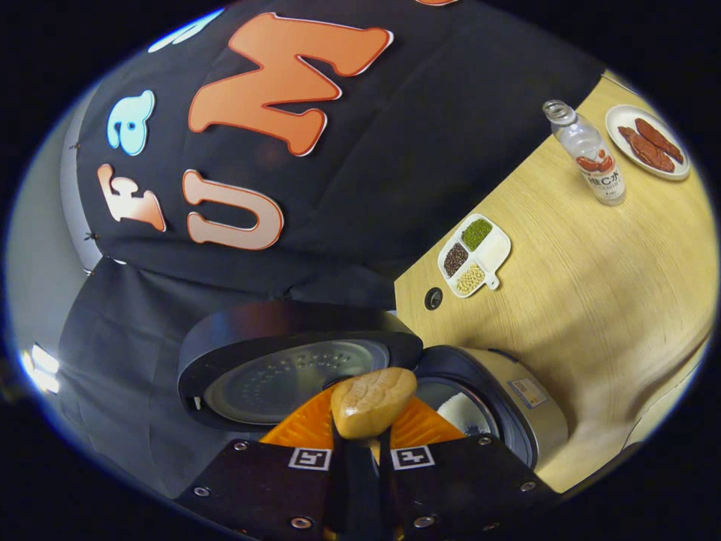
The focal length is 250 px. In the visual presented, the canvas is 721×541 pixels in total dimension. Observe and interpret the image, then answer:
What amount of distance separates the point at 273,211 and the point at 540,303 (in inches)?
22.63

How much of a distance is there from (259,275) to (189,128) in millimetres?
535

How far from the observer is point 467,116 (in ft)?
1.08

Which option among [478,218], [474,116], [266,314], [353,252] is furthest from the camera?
[353,252]

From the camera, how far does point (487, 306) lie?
0.39 metres

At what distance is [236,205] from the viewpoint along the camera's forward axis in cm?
49.7

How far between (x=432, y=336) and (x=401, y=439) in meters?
0.45

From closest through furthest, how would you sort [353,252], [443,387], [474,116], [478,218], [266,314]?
[266,314]
[443,387]
[474,116]
[478,218]
[353,252]

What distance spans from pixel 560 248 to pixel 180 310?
111.7cm

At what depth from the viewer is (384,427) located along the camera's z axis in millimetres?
84

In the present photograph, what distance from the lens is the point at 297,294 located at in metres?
0.79

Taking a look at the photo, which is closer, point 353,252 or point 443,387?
point 443,387

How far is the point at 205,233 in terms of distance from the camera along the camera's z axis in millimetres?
555

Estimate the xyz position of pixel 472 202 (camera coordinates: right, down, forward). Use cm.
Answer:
(26.8, -18.6, 51.1)

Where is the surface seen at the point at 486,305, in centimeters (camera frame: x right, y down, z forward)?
(22.8, 7.1, 38.8)

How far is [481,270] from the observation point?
1.351 ft

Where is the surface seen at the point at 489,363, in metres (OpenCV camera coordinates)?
(0.129, 0.104, 0.198)

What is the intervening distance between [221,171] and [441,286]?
578mm

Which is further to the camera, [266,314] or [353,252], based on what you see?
[353,252]

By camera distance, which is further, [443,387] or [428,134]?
[428,134]

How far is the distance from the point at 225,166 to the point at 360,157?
0.29 metres

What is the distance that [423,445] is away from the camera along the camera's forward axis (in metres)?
0.06

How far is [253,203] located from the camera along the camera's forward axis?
0.50 meters
